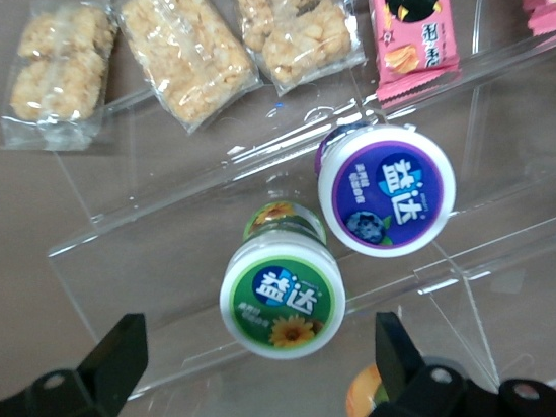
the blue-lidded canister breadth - 5.5 cm
